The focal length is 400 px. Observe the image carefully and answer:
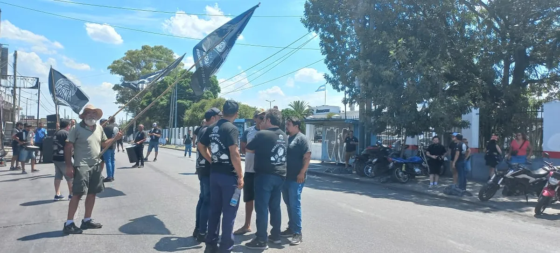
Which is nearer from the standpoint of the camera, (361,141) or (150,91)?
(361,141)

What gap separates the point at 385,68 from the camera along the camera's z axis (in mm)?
12875

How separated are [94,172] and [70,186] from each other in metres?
2.77

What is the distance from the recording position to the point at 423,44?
13.4 meters

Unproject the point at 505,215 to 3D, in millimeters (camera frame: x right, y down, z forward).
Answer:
(4665, 1833, 8328)

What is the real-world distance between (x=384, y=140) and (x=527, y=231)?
1018 centimetres

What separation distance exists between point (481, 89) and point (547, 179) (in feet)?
20.3

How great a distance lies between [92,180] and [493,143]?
11.1 meters

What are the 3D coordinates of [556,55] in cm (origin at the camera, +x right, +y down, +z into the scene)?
(857, -219, 1246)

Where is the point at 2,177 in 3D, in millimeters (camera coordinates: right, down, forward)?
(-8468, 1536, 12273)

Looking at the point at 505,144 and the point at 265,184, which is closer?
the point at 265,184

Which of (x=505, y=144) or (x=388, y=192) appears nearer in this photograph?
(x=388, y=192)

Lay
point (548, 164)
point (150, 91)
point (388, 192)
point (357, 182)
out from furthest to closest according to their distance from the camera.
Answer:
point (150, 91) → point (357, 182) → point (388, 192) → point (548, 164)

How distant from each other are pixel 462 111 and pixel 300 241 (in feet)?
31.1

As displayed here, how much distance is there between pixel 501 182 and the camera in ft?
31.1

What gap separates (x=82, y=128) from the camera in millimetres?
5715

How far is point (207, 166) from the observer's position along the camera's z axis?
5.24 metres

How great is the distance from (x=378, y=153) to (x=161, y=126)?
5019 cm

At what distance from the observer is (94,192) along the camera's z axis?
5781 mm

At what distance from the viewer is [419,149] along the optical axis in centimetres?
1554

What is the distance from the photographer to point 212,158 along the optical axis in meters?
4.70

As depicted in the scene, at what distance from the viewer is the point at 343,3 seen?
601 inches

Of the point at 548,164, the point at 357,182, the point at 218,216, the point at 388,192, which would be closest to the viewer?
the point at 218,216
